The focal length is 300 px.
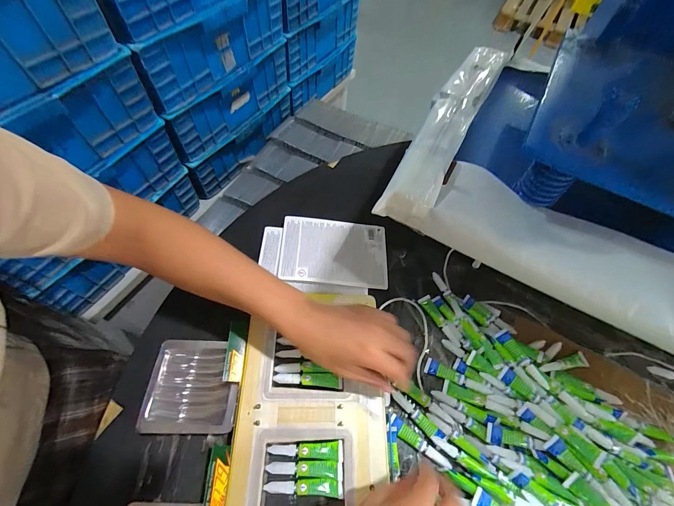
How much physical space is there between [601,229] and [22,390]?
0.692 meters

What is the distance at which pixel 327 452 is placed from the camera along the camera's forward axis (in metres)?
0.338

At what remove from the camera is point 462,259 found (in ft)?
1.639

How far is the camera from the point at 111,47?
43.1 cm

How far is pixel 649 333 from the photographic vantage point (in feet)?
1.017

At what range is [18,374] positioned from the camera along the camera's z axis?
371mm

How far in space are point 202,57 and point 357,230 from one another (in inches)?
17.02

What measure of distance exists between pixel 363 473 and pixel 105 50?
2.091ft

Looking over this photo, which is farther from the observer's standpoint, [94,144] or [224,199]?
[224,199]

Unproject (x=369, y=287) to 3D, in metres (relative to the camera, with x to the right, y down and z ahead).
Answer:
(0.051, 0.052, 0.465)

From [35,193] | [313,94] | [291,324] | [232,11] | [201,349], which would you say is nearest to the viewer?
[35,193]

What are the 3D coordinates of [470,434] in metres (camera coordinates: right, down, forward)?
(0.163, 0.220, 0.369)

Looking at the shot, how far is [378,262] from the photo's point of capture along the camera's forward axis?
1.606ft

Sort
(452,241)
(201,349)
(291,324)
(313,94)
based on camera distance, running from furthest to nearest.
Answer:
(313,94) > (201,349) > (452,241) > (291,324)

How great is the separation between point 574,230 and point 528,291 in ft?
0.593

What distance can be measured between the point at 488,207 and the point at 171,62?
55.4 cm

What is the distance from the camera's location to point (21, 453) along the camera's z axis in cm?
34.8

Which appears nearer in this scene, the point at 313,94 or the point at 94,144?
the point at 94,144

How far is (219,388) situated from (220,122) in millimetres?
555

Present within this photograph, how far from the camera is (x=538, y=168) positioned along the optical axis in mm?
331

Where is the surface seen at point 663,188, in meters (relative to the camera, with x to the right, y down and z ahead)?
(0.313, -0.061, 0.291)

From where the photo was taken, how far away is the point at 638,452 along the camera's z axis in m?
0.355
